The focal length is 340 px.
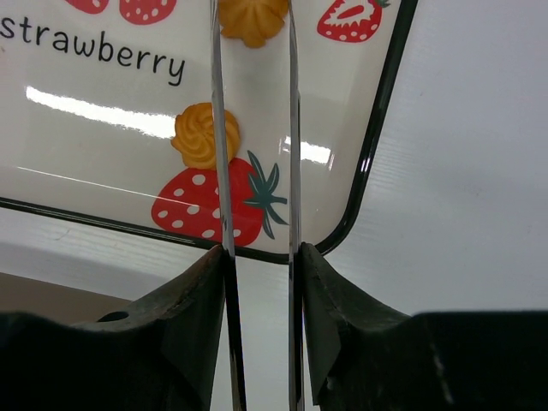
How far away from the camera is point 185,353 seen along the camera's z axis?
0.078 m

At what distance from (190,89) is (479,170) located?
0.650 ft

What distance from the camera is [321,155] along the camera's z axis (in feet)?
0.713

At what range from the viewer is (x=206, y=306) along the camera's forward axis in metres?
0.100

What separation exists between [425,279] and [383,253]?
0.038m

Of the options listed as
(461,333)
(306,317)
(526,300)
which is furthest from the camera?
(526,300)

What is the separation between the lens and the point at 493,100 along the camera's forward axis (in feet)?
0.718

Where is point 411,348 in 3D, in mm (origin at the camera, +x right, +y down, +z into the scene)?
(15, 15, 36)

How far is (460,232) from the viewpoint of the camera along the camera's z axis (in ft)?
0.776

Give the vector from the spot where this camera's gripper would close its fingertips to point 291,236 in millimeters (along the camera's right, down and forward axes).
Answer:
(15, 0, 72)

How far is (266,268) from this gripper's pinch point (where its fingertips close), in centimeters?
9.0

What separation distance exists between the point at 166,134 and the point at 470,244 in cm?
22.1

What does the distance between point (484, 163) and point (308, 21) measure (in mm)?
148

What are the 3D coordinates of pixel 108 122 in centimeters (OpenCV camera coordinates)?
(-10.4, -5.3, 20.8)

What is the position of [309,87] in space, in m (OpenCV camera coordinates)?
(0.021, -0.074, 0.209)

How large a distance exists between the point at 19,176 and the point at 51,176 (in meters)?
0.020

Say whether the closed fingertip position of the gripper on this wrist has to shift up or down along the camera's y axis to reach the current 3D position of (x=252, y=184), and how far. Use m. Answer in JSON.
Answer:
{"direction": "up", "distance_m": 0.034}

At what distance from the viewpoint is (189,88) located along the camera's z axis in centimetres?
20.7

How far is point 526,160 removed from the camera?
228mm

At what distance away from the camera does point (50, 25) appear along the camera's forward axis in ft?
0.642

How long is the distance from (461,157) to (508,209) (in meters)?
0.052

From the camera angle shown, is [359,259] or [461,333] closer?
[461,333]

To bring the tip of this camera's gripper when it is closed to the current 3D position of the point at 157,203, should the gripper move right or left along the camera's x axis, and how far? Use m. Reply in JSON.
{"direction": "left", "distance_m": 0.071}

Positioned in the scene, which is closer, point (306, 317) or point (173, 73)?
point (306, 317)

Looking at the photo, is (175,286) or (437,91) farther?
(437,91)

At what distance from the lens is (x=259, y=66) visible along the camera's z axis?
20.5 centimetres

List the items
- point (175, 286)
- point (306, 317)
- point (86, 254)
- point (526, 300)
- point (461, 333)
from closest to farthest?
1. point (461, 333)
2. point (175, 286)
3. point (306, 317)
4. point (86, 254)
5. point (526, 300)
